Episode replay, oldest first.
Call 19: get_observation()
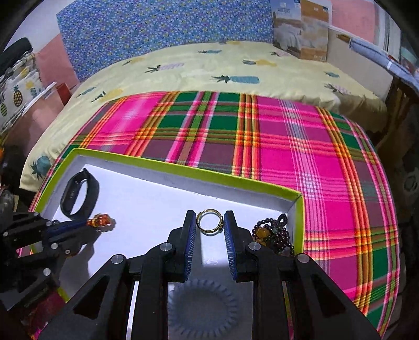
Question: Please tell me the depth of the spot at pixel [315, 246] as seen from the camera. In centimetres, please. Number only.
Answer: 10.9

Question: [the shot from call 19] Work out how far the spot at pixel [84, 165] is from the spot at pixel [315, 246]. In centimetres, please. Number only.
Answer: 29.6

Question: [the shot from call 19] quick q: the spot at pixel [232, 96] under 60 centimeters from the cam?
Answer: yes

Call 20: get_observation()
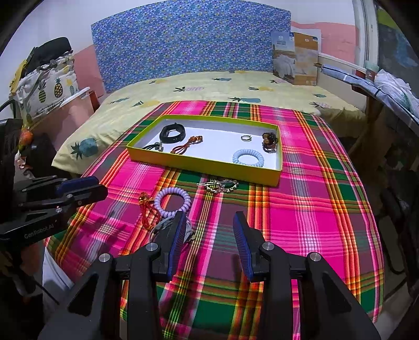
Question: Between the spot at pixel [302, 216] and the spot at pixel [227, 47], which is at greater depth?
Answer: spot at pixel [227, 47]

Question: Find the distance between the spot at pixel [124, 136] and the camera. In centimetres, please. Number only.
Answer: 37.6

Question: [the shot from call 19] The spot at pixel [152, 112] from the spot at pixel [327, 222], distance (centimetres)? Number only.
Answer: 28.7

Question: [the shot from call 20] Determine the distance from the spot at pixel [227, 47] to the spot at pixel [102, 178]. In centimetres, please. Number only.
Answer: 154.3

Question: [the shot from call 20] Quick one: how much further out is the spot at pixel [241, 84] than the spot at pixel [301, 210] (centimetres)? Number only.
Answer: 81.1

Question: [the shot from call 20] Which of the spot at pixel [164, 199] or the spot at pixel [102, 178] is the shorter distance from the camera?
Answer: spot at pixel [164, 199]

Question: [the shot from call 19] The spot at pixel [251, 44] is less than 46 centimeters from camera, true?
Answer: no

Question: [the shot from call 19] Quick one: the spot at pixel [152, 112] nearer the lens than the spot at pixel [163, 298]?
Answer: no

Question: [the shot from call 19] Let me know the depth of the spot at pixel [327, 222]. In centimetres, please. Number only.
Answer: 11.9

